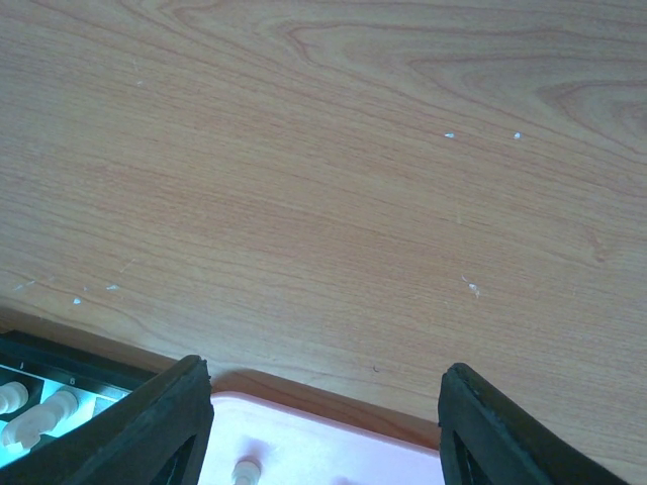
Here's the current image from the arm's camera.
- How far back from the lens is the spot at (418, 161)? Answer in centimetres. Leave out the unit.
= 21.5
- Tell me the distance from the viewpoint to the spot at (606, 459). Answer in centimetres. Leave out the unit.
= 22.1
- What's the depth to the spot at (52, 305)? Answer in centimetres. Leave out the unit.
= 23.8
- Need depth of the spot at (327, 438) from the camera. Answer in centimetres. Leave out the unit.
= 22.9
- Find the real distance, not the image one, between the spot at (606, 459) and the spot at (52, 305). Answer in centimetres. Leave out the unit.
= 33.5
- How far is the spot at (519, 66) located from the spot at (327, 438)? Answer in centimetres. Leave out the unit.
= 23.1
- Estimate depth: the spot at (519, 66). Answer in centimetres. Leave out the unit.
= 20.7
